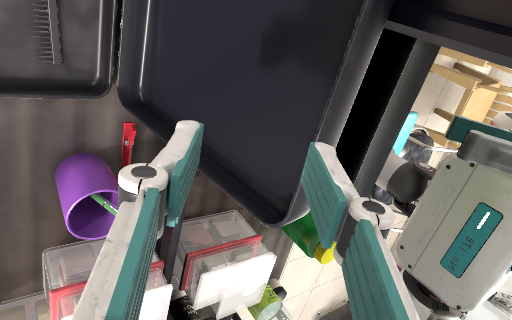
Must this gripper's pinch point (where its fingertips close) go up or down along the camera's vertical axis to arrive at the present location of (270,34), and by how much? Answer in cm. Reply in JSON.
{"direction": "up", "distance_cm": 11.0}

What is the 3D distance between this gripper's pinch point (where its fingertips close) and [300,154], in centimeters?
12.9

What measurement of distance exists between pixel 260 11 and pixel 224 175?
0.152m

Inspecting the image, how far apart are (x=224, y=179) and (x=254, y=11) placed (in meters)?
0.153

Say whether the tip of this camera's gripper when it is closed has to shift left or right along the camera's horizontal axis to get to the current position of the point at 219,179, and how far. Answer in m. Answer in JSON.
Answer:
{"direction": "left", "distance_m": 0.034}

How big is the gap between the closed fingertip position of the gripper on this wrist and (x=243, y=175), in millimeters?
175

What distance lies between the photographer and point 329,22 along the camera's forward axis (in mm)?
257

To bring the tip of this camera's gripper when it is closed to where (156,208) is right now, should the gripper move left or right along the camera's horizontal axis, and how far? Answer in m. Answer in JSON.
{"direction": "left", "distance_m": 0.031}

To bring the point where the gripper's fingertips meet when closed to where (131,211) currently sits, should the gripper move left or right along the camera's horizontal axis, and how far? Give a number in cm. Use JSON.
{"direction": "left", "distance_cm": 3.9}

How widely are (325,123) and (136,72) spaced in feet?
0.966

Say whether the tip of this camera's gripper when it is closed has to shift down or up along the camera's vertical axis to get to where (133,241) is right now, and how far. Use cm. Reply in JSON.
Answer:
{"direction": "down", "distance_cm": 1.8}

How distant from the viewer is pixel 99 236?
46.8 cm

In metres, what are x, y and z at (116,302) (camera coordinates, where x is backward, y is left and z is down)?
(-0.075, 0.030, 0.031)

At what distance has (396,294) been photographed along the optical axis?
94mm

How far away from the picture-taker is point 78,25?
0.412 metres

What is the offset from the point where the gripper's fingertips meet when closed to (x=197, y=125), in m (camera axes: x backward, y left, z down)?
(-0.001, 0.028, -0.021)

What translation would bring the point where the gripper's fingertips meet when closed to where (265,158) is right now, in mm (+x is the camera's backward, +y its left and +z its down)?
(-152, -10, -5)

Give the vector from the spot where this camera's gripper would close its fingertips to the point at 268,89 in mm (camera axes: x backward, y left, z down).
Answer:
(-135, -12, -66)

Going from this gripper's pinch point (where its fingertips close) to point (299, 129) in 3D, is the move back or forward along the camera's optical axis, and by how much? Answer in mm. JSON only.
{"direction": "forward", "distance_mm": 119}

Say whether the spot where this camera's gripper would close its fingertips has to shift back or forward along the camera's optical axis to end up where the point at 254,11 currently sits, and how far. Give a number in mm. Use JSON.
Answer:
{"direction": "forward", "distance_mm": 131}
